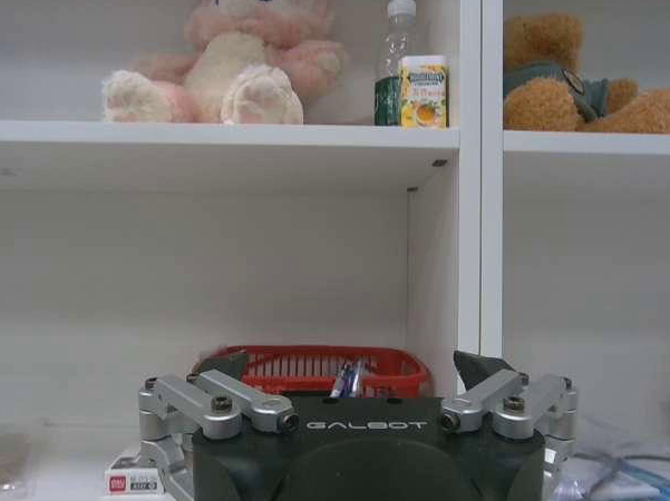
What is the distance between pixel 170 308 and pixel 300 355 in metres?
0.193

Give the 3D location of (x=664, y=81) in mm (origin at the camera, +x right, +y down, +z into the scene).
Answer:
(471, -241, 630)

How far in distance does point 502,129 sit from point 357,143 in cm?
14.6

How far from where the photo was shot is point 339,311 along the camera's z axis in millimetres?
608

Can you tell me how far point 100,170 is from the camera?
0.476 metres

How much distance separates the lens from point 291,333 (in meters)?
0.605

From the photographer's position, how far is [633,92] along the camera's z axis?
53.0 cm

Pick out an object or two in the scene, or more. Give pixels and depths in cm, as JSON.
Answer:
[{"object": "pink plush bear", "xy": [241, 55], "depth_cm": 48.9}]

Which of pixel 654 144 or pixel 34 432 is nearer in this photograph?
pixel 654 144

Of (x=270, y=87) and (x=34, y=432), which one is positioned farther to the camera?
(x=34, y=432)

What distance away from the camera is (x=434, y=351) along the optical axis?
452 millimetres

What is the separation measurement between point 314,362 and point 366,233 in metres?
0.192

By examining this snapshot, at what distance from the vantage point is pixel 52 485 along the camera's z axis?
426mm

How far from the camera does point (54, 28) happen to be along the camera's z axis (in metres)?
0.613

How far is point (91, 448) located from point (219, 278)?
25.6cm

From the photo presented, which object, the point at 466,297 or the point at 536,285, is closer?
the point at 466,297

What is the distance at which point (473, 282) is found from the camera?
1.224 ft

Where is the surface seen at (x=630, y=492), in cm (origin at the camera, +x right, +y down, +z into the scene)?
(25.5, 21.0, 37.4)
